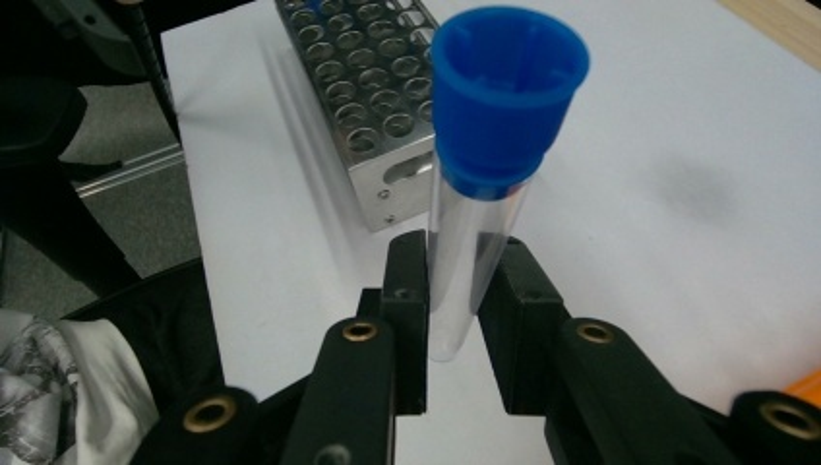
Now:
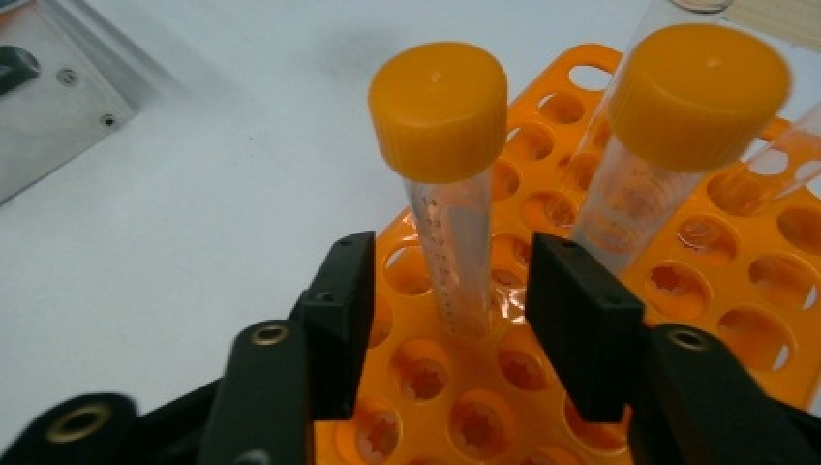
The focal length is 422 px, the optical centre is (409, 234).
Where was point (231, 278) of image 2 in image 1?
hidden
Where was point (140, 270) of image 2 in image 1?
hidden
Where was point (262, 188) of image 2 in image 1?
[599, 290]
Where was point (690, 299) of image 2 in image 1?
out of view
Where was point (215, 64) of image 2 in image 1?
[563, 155]
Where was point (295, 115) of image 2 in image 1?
[632, 230]
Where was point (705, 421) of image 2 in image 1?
on the gripper
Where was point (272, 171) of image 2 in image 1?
[608, 277]
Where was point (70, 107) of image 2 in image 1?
hidden
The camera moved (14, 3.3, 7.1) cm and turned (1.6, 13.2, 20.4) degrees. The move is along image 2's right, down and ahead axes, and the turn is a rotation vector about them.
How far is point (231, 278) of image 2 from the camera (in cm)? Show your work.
Same point in image 1: hidden, so can't triangulate
Depth by eye ≈ 19.3 cm
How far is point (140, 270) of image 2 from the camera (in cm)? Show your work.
Same point in image 1: hidden, so can't triangulate
Depth by eye ≈ 19.9 cm
